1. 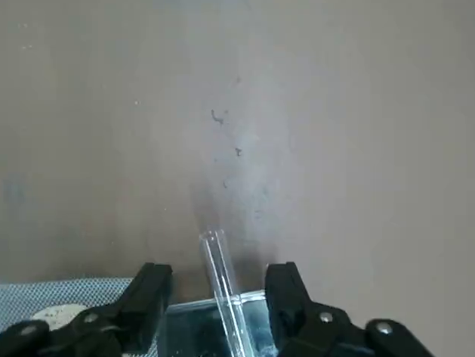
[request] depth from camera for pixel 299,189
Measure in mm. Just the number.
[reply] 249
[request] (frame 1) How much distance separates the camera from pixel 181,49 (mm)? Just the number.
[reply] 256
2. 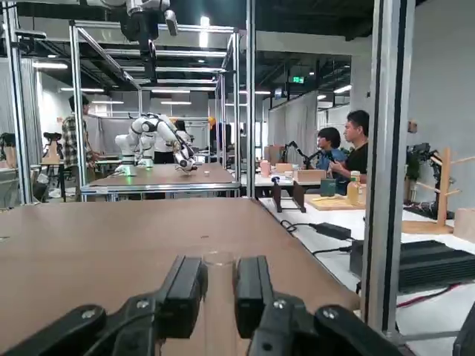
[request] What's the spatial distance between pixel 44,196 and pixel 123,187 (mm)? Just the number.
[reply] 3703
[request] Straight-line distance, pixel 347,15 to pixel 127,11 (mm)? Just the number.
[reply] 5090
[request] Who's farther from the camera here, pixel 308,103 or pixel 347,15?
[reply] pixel 308,103
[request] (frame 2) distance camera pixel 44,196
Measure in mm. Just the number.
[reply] 4914
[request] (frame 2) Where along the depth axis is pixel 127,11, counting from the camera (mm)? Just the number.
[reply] 831
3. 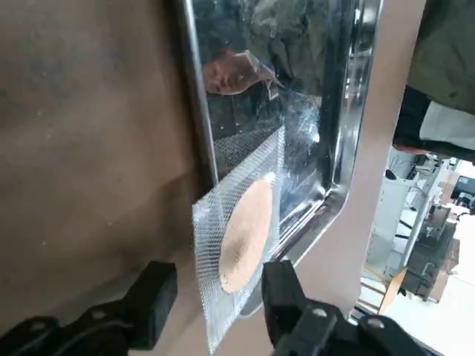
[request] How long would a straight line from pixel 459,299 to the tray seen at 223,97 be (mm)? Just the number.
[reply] 4669
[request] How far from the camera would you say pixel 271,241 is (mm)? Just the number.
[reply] 262
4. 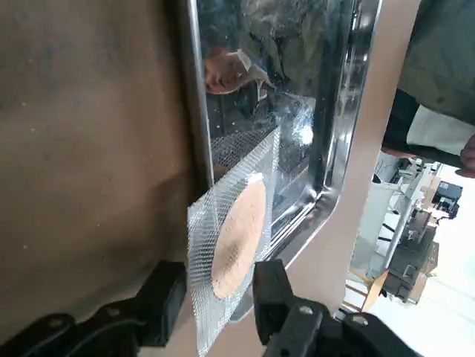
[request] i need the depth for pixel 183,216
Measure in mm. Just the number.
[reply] 172
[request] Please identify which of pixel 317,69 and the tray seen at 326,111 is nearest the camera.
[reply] pixel 317,69
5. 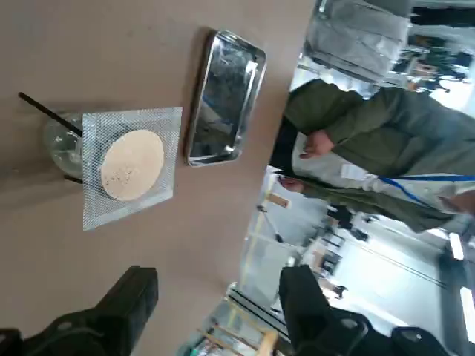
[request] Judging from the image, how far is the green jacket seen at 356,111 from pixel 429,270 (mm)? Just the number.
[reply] 6713
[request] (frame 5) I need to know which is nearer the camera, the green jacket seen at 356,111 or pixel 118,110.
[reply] pixel 118,110
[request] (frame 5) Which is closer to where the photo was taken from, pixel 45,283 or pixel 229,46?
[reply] pixel 45,283
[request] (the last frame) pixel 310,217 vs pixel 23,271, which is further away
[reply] pixel 310,217
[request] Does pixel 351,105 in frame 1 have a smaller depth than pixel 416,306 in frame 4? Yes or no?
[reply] Yes
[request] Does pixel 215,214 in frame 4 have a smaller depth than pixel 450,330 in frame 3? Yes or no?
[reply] Yes
